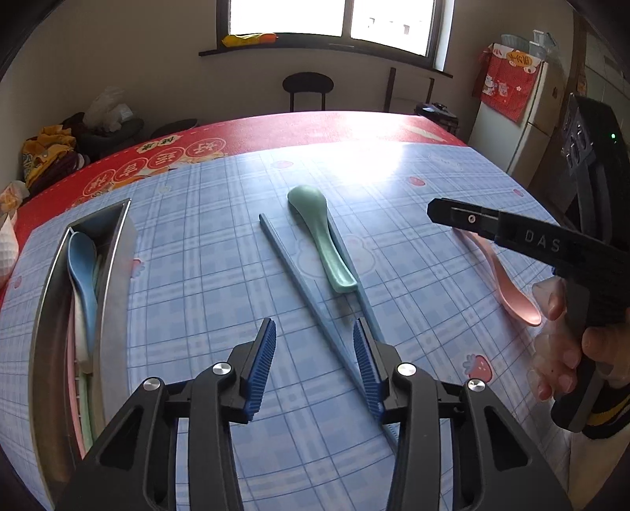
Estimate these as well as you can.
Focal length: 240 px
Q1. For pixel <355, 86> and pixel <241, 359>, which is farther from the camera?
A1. pixel <355, 86>

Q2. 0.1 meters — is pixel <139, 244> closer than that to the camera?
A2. no

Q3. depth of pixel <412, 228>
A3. 0.231 meters

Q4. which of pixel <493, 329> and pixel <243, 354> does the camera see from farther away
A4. pixel <493, 329>

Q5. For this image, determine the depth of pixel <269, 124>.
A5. 0.418 meters

